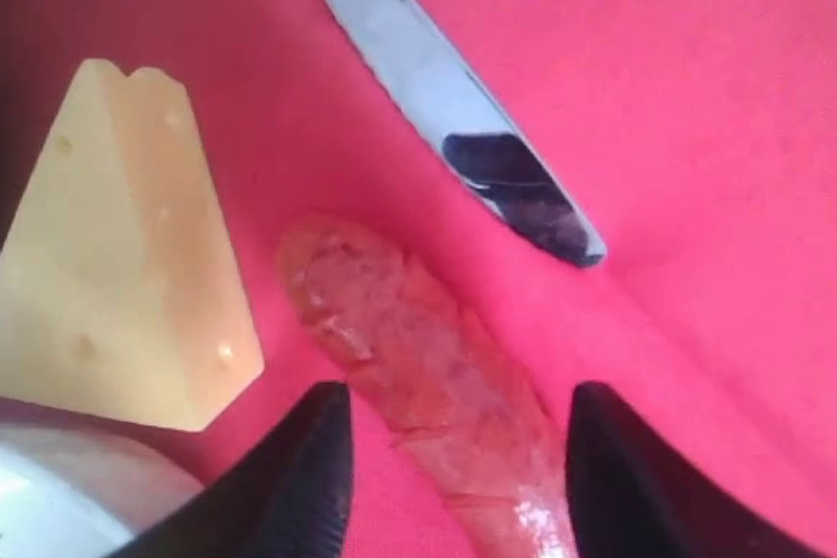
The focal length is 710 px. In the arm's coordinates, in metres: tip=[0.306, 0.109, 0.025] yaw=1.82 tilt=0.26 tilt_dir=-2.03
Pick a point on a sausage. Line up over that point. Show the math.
Sausage: at (417, 351)
Where the gripper would land: (467, 394)
Offset right in the image ≈ -0.009 m
Offset up in the image ≈ 0.008 m
Image right, in the arm's axes = (cos(yaw), sin(yaw)) = (cos(1.82), sin(1.82)) = (-0.247, 0.969)
Image up, in the arm's axes = (-sin(yaw), cos(yaw)) = (-0.969, -0.247)
Move = offset right × image right + offset up × image up = -0.009 × (-0.247, 0.969) + 0.008 × (-0.969, -0.247) = (-0.006, -0.011) m
Target = tip + move = (0.306, 0.109) + (-0.006, -0.011) = (0.300, 0.098) m
Length of the move = √((-0.006)² + (-0.011)²) = 0.013 m
Lined up before moving (within 0.02 m)? 0.013 < 0.02, so yes
